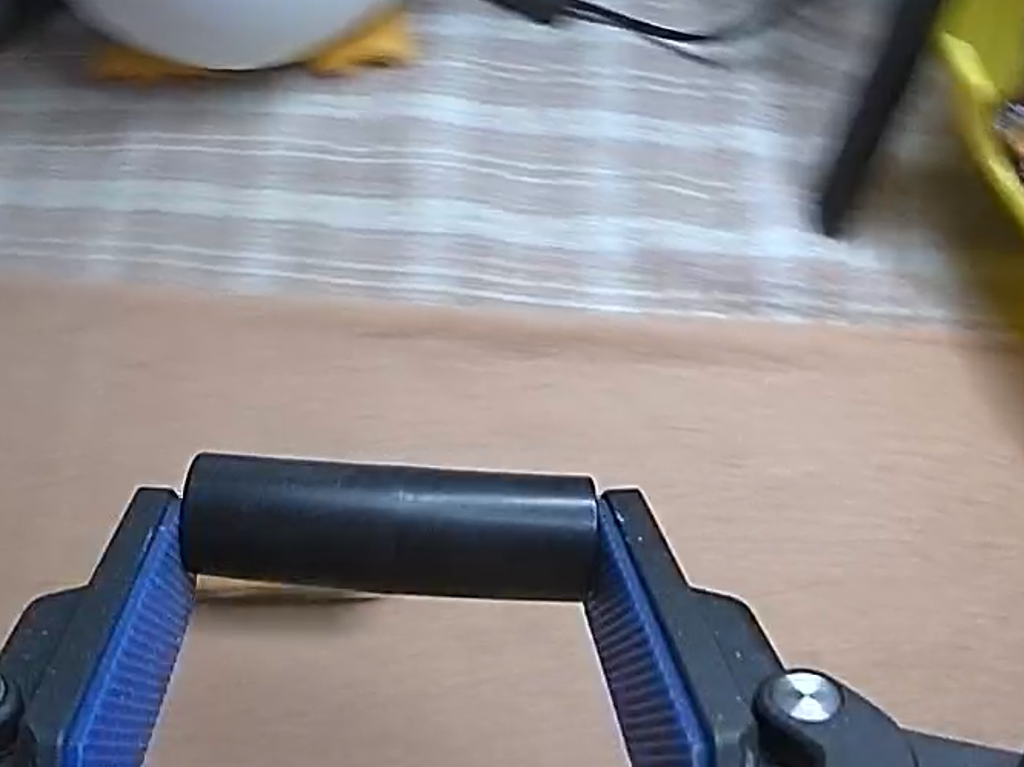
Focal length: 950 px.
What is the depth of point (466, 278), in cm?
25.2
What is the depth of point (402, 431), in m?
0.230
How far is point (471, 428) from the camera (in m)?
0.228
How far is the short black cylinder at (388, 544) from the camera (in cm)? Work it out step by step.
Physical size ~ 1.6 cm
Opposite edges: (385, 596), (393, 467)
Size in pixels = sqrt((393 - 385)**2 + (596 - 467)**2) = 129 px
Distance from the camera = focal length * physical size / size in pixels = 950 * 1.6 / 129 = 11.8 cm
